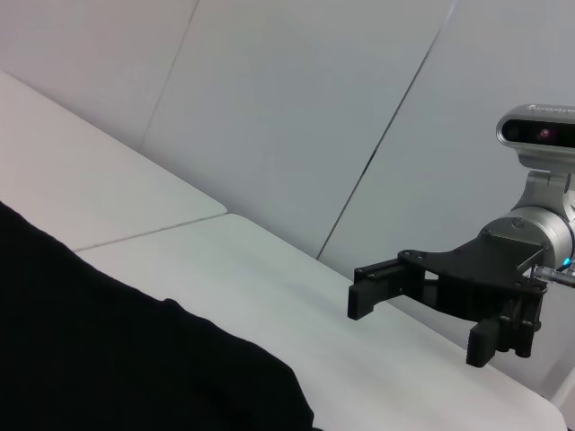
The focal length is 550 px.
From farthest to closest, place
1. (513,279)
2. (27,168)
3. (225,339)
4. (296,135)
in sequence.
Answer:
(296,135), (27,168), (225,339), (513,279)

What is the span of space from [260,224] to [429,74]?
0.347 m

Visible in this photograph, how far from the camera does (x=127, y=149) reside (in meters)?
0.923

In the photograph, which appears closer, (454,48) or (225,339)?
(225,339)

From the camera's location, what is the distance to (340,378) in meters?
0.567

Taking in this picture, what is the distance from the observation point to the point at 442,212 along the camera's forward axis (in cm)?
81.6

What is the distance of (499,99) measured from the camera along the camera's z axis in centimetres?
76.8

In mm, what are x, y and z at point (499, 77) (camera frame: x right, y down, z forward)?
(302, -195, 764)

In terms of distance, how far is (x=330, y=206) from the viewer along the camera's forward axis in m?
0.865

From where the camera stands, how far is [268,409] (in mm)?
447

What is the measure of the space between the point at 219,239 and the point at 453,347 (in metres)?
0.373

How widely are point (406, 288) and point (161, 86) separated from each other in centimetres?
65.1

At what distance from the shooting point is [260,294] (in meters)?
0.657

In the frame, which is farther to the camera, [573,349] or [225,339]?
[573,349]

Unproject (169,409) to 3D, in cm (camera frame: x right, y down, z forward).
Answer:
(-8.2, 13.9, 40.2)

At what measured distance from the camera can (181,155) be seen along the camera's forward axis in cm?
92.7

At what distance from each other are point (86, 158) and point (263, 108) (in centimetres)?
27.9
